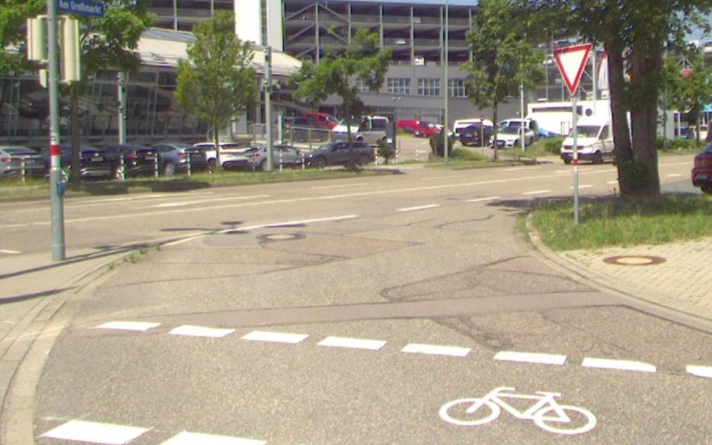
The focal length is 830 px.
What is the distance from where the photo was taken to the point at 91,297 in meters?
8.89

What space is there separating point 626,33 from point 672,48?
82cm

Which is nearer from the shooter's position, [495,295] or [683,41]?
[495,295]

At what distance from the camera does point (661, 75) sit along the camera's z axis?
15.0m

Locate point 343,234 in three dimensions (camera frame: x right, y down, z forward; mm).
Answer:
(-192, 179, 13969)

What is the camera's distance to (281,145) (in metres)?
49.6

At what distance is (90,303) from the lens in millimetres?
8450

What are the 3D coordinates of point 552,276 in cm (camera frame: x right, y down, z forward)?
(233, 61, 981)

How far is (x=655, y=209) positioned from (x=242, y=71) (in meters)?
23.5

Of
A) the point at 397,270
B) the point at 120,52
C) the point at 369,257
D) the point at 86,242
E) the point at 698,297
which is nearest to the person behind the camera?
the point at 698,297

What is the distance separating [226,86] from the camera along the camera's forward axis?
117ft

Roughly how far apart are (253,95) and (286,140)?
18.3m

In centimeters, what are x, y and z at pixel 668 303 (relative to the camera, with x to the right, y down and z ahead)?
(309, 76, 814)

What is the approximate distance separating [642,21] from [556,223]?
12.0 ft

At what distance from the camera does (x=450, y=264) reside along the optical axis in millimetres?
10754

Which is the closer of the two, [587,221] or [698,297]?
[698,297]

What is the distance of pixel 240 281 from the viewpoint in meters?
9.51

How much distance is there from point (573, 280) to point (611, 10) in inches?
294

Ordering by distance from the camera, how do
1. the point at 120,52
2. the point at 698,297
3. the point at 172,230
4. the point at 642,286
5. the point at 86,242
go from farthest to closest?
the point at 120,52, the point at 172,230, the point at 86,242, the point at 642,286, the point at 698,297

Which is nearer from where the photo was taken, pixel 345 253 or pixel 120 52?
pixel 345 253

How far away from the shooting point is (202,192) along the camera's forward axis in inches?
1007

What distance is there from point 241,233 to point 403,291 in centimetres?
592

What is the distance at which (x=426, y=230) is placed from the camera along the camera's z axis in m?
14.7
